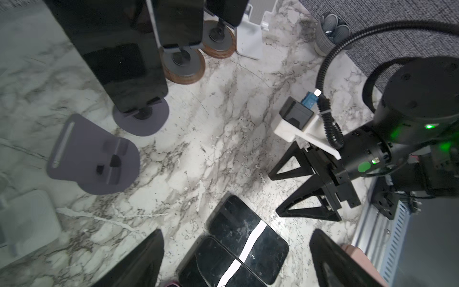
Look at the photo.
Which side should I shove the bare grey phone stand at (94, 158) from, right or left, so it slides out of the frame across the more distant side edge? left
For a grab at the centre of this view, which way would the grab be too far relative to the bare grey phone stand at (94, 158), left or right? right
